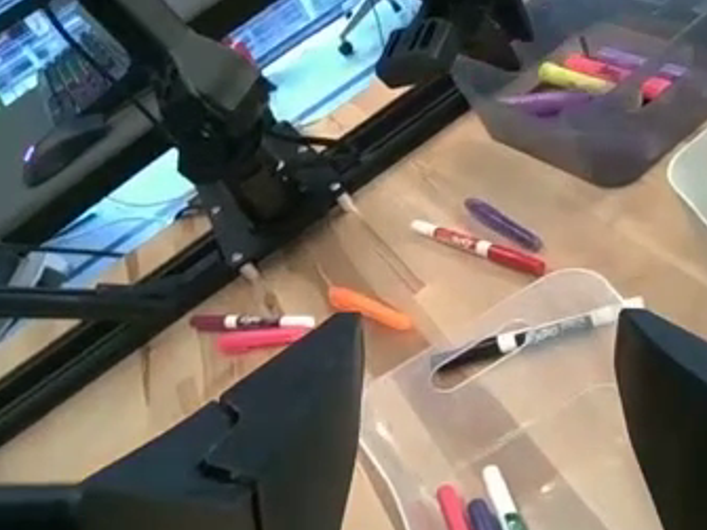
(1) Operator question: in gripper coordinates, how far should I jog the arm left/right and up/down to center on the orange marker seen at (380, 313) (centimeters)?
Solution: The gripper should go 4.9 centimeters to the left and 17.9 centimeters down.
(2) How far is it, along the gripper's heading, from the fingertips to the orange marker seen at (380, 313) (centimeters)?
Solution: 34.0 centimeters along the approach axis.
